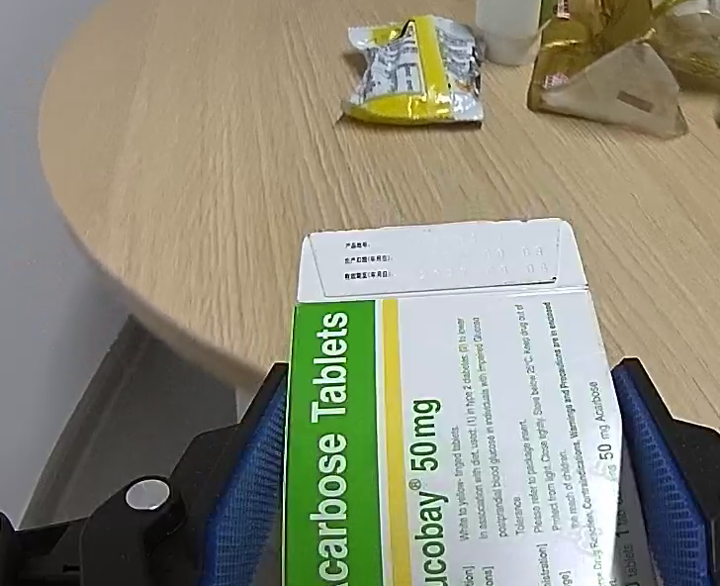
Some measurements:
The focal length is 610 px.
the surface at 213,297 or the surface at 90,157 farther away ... The surface at 90,157
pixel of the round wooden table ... 223,135
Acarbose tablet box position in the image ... 460,501
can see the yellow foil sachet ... Yes
